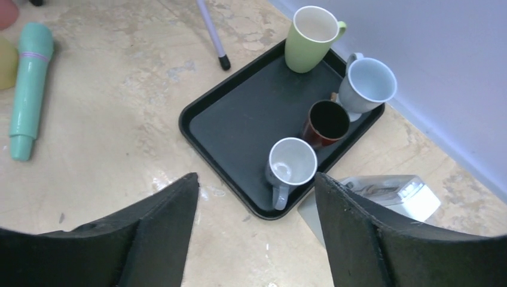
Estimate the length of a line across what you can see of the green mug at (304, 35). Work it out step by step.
Physical size ≈ 7.8 cm
Edges: (291, 24), (326, 53)
Size in the image = √((326 − 291)² + (53 − 24)²) = 45 px
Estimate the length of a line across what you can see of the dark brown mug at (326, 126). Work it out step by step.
Physical size ≈ 6.6 cm
Edges: (308, 111), (340, 138)
Size in the image = √((340 − 308)² + (138 − 111)²) = 42 px
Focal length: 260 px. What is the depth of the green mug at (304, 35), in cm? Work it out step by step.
Depth = focal length × physical size ÷ size in the image = 260 × 7.8 ÷ 45 = 45.1 cm
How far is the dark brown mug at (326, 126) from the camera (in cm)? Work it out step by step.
Depth = focal length × physical size ÷ size in the image = 260 × 6.6 ÷ 42 = 40.9 cm
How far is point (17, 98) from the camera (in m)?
0.391
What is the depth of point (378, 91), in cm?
44.6
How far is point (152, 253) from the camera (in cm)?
8.5
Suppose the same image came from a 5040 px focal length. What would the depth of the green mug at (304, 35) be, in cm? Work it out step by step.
Depth = focal length × physical size ÷ size in the image = 5040 × 7.8 ÷ 45 = 873.6 cm
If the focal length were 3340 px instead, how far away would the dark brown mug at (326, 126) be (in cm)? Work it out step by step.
Depth = focal length × physical size ÷ size in the image = 3340 × 6.6 ÷ 42 = 524.9 cm
